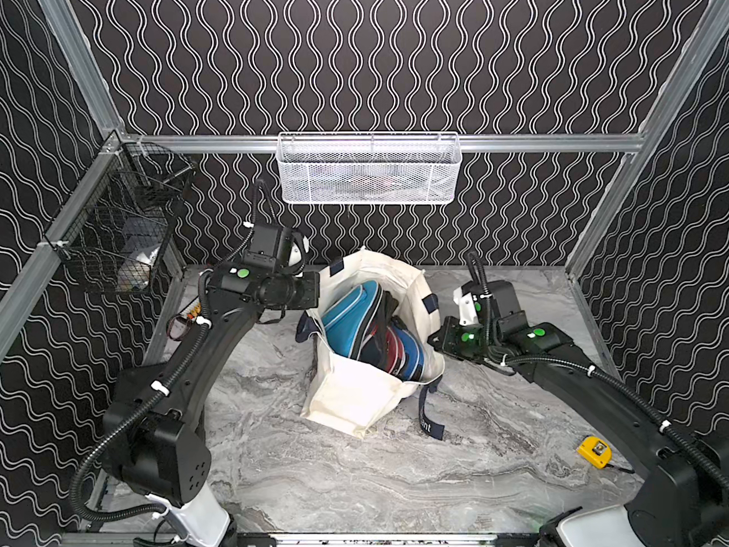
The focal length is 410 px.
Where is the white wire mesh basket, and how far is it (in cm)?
(369, 167), 129.6 cm
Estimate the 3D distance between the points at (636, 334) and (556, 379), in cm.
57.5
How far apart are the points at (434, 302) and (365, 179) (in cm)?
34.2
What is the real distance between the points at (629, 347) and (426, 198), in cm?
62.5
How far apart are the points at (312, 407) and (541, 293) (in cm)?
73.9
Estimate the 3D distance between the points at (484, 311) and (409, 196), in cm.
38.6
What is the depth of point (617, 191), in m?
1.03
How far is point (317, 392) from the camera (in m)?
0.81
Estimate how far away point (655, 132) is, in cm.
91.3
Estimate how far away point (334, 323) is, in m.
0.90
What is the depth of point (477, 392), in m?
0.98
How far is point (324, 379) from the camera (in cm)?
77.3
